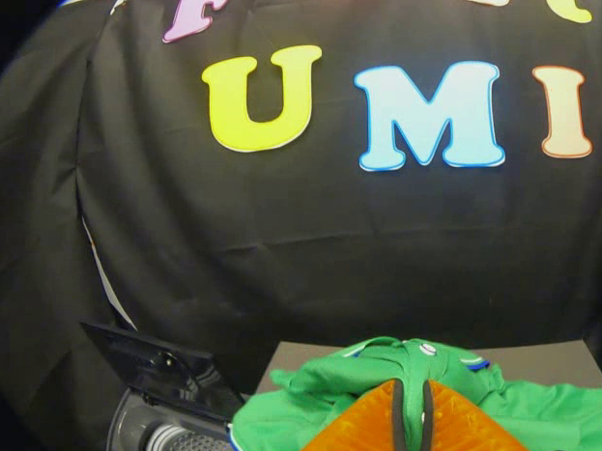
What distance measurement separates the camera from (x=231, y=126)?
0.799 m

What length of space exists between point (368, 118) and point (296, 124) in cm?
18.1

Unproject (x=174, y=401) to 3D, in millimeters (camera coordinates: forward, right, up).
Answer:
(517, -303, -378)

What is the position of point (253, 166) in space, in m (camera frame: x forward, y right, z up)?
(0.811, -0.131, 0.172)

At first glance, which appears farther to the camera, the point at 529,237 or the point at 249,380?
the point at 249,380

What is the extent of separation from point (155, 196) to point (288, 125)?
436mm

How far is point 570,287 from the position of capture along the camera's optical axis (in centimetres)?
66.6

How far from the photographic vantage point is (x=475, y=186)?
66.9 centimetres

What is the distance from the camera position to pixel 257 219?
32.83 inches

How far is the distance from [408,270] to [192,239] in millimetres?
603

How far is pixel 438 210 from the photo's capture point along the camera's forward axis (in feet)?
2.341

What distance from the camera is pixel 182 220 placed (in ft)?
2.824

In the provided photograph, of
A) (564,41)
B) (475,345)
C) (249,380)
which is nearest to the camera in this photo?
(564,41)

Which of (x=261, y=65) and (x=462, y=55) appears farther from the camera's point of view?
(x=261, y=65)

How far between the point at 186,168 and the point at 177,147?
0.077 meters

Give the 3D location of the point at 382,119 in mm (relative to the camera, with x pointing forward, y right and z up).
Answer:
(707, 175, 295)

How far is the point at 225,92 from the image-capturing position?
0.772 meters

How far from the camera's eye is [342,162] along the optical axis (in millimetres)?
762

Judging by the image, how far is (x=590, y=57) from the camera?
0.466 metres

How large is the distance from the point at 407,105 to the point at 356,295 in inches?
22.58

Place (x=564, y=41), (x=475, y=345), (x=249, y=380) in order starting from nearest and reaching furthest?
(x=564, y=41)
(x=475, y=345)
(x=249, y=380)

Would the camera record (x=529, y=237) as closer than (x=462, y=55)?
No

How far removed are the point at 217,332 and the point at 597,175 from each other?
4.055 feet
